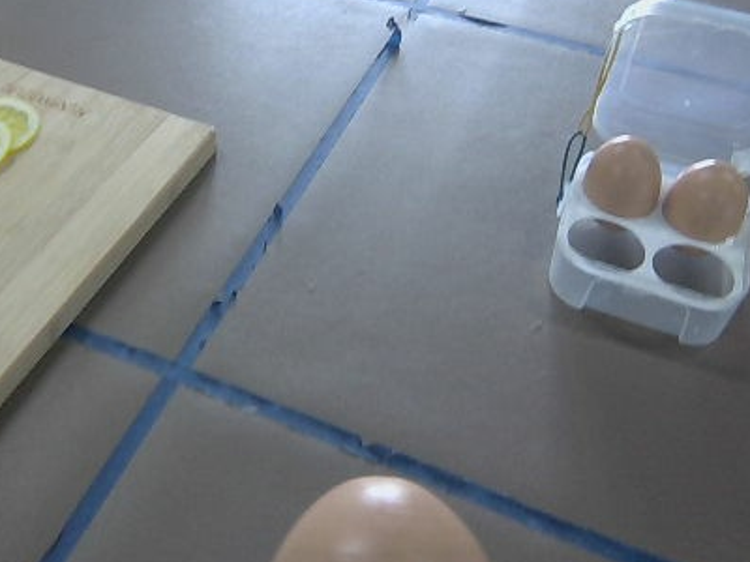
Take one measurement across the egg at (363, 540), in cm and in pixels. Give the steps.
True size: about 3.3 cm
Opposite edges: (284, 540), (477, 540)
Size in pixels = 477 - 284 = 193 px
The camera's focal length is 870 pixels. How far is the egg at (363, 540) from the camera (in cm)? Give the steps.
Distance from the camera = focal length * true size / size in pixels = 870 * 3.3 / 193 = 14.9 cm
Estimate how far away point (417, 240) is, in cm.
50.4
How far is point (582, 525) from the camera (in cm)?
38.1
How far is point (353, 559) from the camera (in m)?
0.14
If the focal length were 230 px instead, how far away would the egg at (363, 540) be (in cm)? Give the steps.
Distance from the camera = focal length * true size / size in pixels = 230 * 3.3 / 193 = 3.9 cm
